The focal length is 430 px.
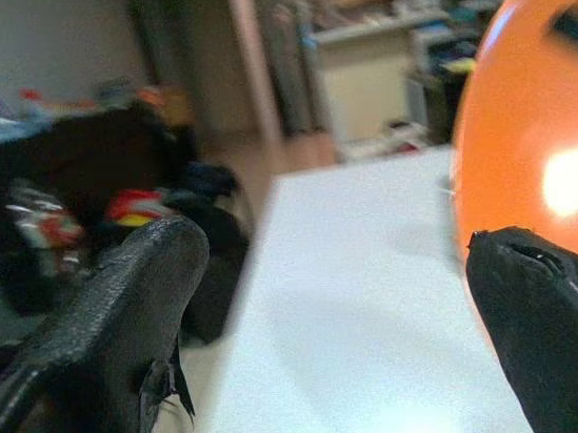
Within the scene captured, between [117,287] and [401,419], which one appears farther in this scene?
[401,419]

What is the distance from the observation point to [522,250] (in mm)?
80

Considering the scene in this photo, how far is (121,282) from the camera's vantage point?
7.0cm

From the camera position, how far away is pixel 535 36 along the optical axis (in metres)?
0.186

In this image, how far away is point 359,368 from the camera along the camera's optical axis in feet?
1.109

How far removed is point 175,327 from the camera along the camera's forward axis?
0.287 ft

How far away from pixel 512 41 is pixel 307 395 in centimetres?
26.5

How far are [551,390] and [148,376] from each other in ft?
0.219

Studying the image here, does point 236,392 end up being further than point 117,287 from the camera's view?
Yes

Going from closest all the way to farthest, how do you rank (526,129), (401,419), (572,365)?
(572,365)
(526,129)
(401,419)

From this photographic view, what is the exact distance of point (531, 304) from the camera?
0.251ft

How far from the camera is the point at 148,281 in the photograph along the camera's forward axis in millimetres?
74

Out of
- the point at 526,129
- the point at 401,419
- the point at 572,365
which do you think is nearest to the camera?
the point at 572,365

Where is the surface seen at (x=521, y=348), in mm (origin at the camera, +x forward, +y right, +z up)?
(80, 44, -25)

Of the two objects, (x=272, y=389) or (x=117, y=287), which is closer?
(x=117, y=287)

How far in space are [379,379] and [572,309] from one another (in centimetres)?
27.8

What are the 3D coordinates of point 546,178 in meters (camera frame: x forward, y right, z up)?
(0.178, 0.108, 0.016)

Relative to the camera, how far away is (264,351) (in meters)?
0.376

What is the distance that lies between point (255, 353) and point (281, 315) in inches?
2.18

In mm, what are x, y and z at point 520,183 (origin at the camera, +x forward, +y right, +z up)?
(183, 100, 14)

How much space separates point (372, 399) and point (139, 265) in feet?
0.909

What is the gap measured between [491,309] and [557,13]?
0.520 feet

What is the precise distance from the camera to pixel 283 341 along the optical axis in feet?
1.261
